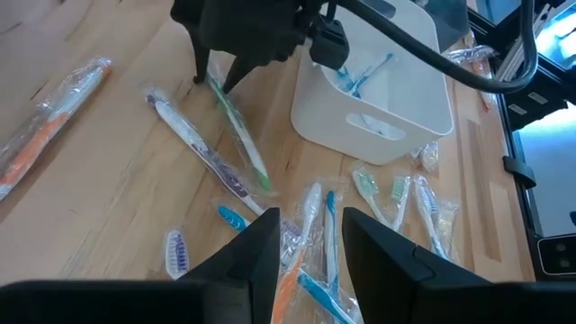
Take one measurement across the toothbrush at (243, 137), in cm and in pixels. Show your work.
Actual span ≈ 12.3 cm
Opposite edges: (213, 78), (271, 190)
Span in pixels = √((271 − 213)² + (190 − 78)²) = 126 px
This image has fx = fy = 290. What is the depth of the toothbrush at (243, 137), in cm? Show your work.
Depth = focal length × actual span ÷ span in pixels = 290 × 12.3 ÷ 126 = 28.3 cm
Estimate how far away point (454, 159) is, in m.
0.378
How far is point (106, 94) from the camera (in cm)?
23.7
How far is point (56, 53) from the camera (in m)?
0.236
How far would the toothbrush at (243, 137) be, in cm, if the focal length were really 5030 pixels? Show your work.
Depth = focal length × actual span ÷ span in pixels = 5030 × 12.3 ÷ 126 = 491.0 cm
